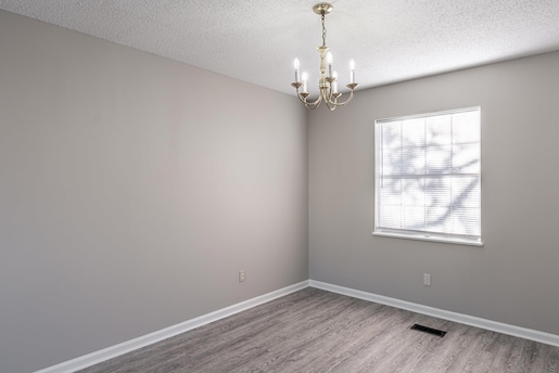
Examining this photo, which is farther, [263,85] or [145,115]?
[263,85]

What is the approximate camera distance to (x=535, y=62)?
309 centimetres

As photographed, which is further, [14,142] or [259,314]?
[259,314]

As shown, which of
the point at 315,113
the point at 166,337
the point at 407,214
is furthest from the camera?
the point at 315,113

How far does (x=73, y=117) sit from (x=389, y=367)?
3098 millimetres

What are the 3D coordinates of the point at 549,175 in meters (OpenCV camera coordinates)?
(2.36, -0.10, 3.01)

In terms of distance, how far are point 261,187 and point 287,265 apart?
1.12 m

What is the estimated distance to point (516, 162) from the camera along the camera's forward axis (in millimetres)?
3192

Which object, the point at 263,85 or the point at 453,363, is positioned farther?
the point at 263,85

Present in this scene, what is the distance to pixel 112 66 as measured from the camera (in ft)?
9.60

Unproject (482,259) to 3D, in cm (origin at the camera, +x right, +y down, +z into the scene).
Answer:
(199, 72, 339)

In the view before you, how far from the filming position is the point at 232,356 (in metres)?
2.88

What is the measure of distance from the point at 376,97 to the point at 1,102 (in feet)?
11.6

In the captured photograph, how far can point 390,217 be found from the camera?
414 cm

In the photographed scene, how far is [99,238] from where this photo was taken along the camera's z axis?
284cm

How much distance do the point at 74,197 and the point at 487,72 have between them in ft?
12.6

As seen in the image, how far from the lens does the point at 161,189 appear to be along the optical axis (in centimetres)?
324

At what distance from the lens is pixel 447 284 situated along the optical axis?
362 cm

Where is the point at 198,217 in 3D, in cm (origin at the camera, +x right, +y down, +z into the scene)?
(-82, 31, 354)

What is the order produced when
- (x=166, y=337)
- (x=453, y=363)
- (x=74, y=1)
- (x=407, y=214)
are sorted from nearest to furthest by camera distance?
(x=74, y=1), (x=453, y=363), (x=166, y=337), (x=407, y=214)

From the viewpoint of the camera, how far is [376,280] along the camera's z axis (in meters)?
4.17

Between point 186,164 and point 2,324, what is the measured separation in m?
1.83

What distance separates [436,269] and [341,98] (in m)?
2.39
